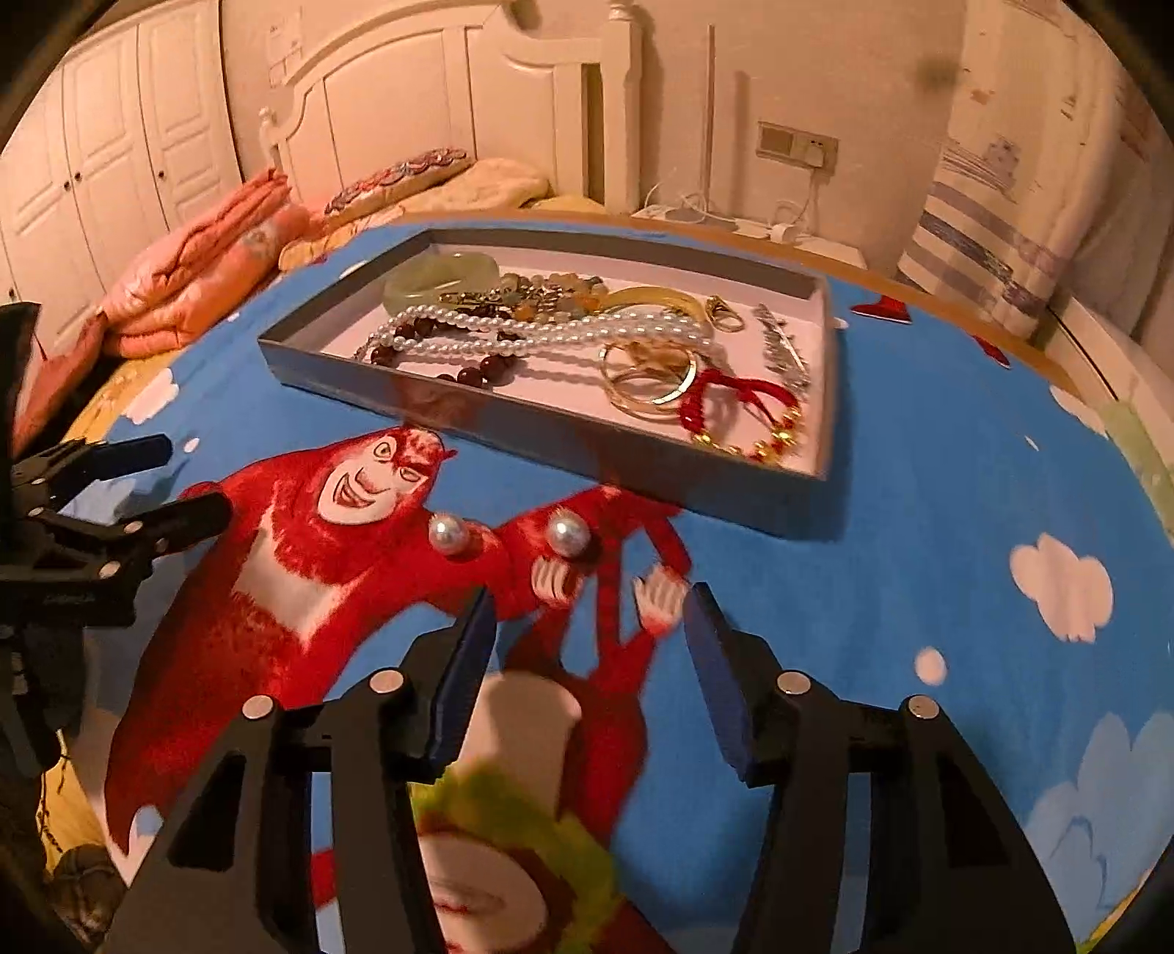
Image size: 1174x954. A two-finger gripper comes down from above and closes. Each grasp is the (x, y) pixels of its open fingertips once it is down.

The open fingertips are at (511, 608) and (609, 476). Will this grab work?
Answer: No

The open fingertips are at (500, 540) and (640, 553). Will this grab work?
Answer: Yes

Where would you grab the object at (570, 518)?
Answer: [[510, 533], [631, 549]]

